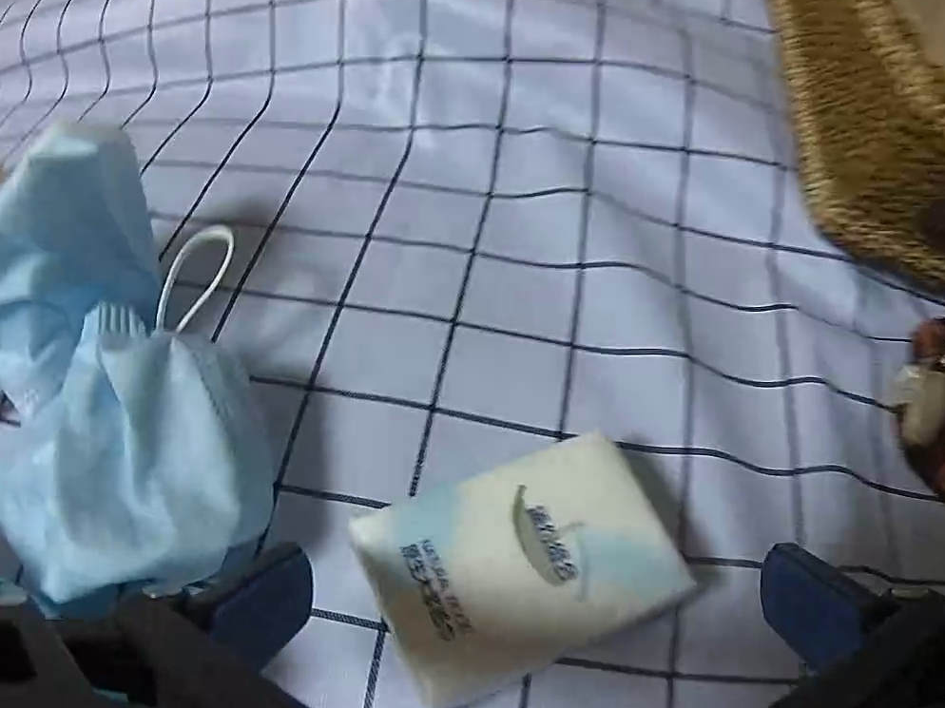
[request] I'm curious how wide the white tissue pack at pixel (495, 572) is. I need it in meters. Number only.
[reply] 0.047
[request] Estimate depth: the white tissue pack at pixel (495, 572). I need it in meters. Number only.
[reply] 0.159
